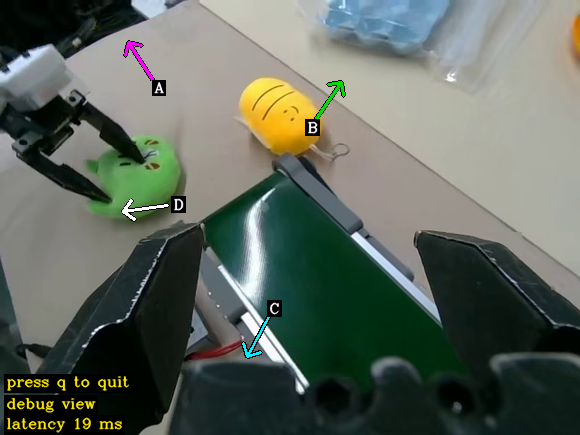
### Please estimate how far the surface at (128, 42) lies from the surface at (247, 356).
50.8 centimetres

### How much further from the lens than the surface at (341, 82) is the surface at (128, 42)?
11.9 centimetres

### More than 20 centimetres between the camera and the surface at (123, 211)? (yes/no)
Yes

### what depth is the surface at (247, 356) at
26.6 centimetres

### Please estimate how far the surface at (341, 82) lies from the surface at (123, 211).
28.0 centimetres

